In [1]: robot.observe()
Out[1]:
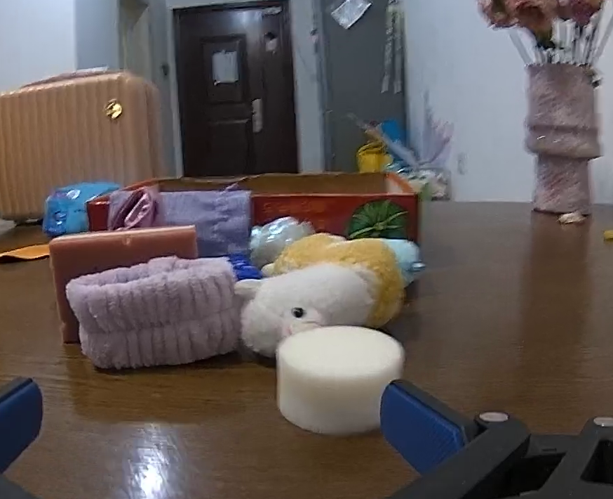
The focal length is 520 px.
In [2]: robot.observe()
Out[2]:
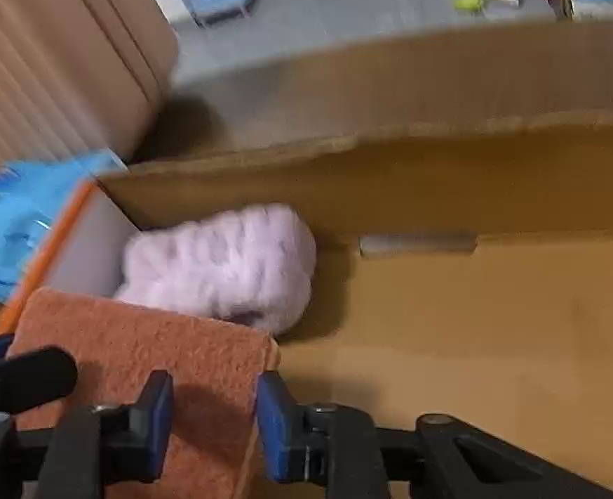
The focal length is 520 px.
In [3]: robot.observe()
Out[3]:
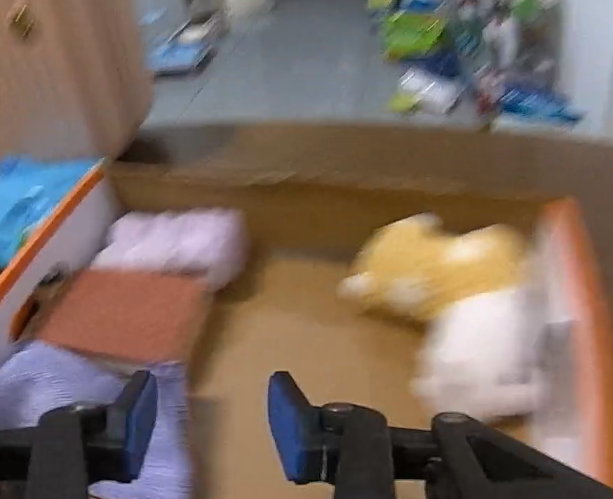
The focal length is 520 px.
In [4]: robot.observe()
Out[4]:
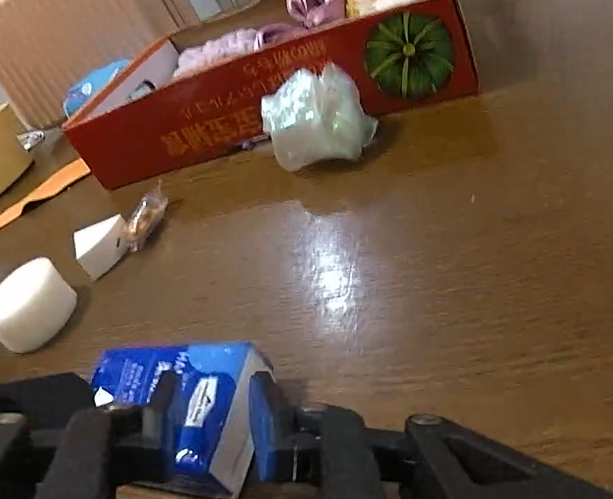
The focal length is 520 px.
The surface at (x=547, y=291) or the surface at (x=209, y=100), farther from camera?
the surface at (x=209, y=100)
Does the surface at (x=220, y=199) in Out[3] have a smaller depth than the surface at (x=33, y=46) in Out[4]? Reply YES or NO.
YES
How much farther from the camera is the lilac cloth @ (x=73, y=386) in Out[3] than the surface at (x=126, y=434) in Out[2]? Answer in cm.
15.7 centimeters
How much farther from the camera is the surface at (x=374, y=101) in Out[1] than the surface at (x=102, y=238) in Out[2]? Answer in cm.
292.8 centimeters
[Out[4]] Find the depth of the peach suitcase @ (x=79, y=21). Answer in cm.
60.2 centimeters
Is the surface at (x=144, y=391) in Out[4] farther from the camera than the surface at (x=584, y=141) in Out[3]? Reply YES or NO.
NO
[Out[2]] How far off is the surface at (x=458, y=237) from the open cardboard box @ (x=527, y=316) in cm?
4.9 centimeters
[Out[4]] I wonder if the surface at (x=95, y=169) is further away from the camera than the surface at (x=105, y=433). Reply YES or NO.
YES
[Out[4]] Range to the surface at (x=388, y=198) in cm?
26.5 centimeters
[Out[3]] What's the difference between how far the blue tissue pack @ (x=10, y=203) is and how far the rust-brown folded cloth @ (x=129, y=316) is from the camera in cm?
6.4 centimeters
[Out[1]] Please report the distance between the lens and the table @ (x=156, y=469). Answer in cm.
19.5 centimeters
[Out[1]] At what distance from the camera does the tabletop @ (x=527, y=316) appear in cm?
36.0 centimeters
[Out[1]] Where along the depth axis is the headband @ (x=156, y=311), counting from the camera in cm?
27.6 centimeters
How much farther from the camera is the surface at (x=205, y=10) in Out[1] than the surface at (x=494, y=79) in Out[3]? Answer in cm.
276.1 centimeters
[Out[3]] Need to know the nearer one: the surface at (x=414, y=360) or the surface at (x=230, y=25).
the surface at (x=414, y=360)
